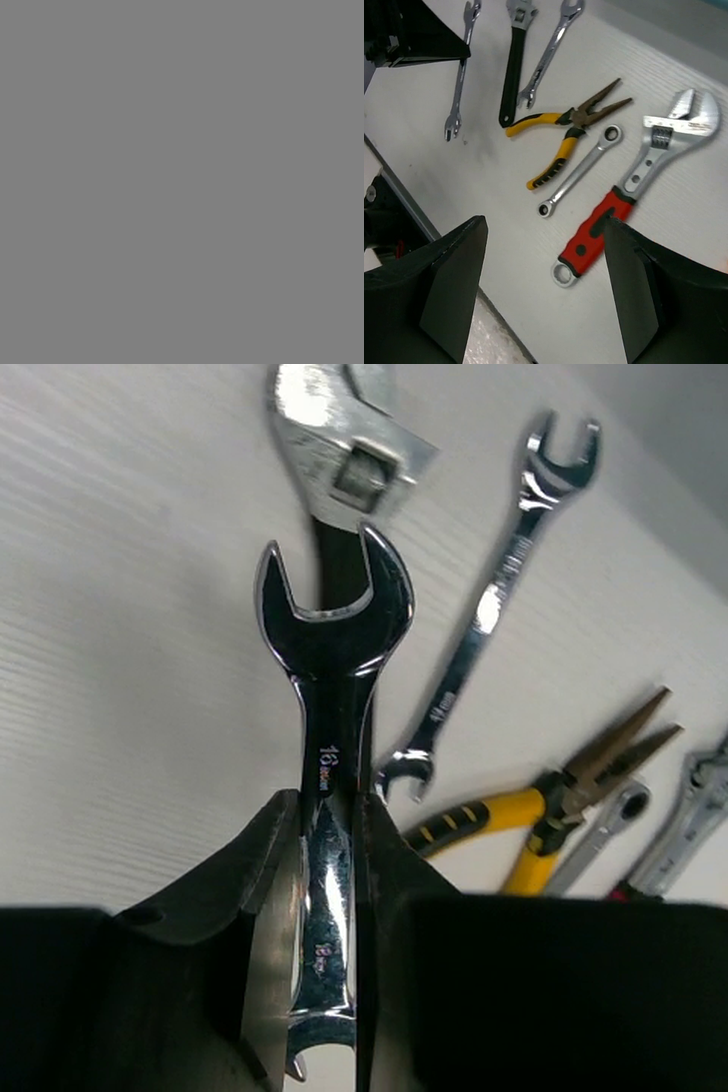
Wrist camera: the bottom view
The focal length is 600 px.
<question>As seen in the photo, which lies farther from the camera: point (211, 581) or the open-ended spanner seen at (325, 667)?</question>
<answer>point (211, 581)</answer>
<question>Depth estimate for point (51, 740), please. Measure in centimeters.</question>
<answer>17.8 centimeters</answer>
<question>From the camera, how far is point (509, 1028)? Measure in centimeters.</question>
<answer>3.0 centimeters</answer>
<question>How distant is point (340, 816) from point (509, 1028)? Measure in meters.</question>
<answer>0.109 meters</answer>
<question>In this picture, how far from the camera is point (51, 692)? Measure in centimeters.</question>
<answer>17.2 centimeters</answer>
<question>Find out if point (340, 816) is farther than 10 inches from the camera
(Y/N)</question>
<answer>N</answer>
